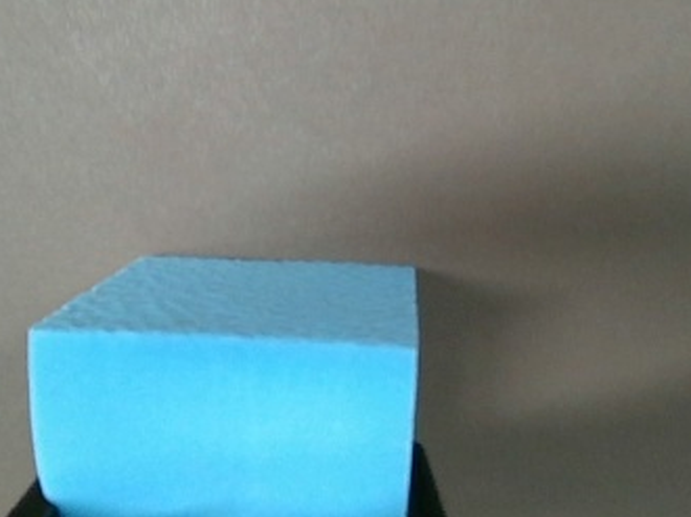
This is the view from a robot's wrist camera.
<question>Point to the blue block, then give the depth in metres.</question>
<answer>x=227, y=438, 0.125 m</answer>
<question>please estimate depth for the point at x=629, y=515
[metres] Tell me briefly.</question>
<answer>Roughly 0.183 m from the viewpoint.</answer>
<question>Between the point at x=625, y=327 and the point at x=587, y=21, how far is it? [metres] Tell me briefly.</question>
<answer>About 0.064 m.</answer>
